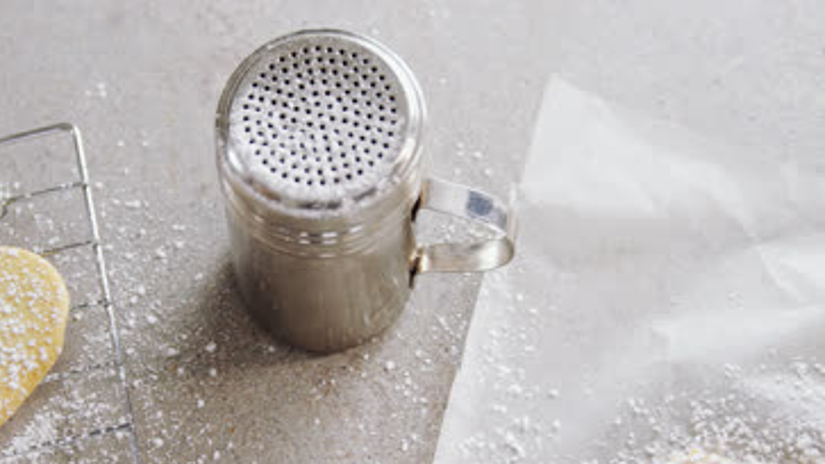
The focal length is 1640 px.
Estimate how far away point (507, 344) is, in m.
0.599
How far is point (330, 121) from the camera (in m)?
0.527
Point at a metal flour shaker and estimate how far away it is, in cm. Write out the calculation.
Pixel: (335, 189)
Edge pixels: (292, 35), (378, 333)
Apparent size = √((378 - 292)² + (333 - 35)²) = 310 px
Physical size ≈ 10.1 cm
Depth = focal length × physical size / apparent size = 1640 × 10.1 / 310 = 53.4 cm
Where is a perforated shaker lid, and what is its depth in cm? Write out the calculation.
Pixel: (321, 121)
Edge pixels: (217, 133), (423, 110)
Apparent size = √((423 - 217)² + (133 - 110)²) = 207 px
Physical size ≈ 6.7 cm
Depth = focal length × physical size / apparent size = 1640 × 6.7 / 207 = 53.1 cm
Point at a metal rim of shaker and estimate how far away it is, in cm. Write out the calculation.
Pixel: (271, 194)
Edge pixels: (221, 171), (423, 110)
Apparent size = √((423 - 221)² + (171 - 110)²) = 211 px
Physical size ≈ 6.7 cm
Depth = focal length × physical size / apparent size = 1640 × 6.7 / 211 = 52.1 cm
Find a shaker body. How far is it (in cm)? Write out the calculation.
Pixel: (323, 280)
Edge pixels: (237, 280), (410, 280)
Apparent size = 410 - 237 = 173 px
Physical size ≈ 6.0 cm
Depth = focal length × physical size / apparent size = 1640 × 6.0 / 173 = 56.9 cm
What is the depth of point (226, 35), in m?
0.664
